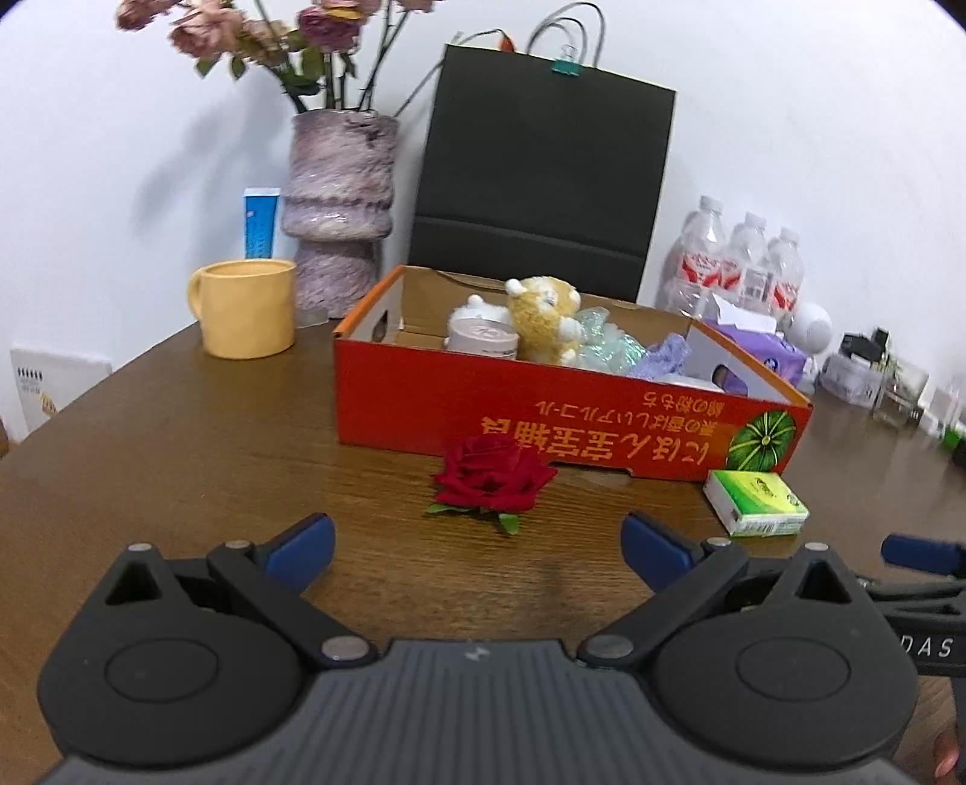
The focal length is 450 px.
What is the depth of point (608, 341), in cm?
41.2
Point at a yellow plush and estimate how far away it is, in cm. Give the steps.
Location: (541, 304)
Opposite edges: (511, 323), (575, 319)
Size in pixels = √((575 - 511)² + (323 - 319)²) = 64 px
True size ≈ 5.0 cm
Distance from the camera = focal length × true size / size in pixels = 450 × 5.0 / 64 = 35.2 cm
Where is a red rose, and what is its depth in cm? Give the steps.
Location: (491, 473)
Opposite edges: (443, 466), (550, 479)
Size in pixels = √((550 - 443)² + (479 - 466)²) = 108 px
True size ≈ 5.6 cm
Distance from the camera = focal length × true size / size in pixels = 450 × 5.6 / 108 = 23.3 cm
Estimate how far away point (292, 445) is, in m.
0.264
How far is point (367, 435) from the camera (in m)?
0.268
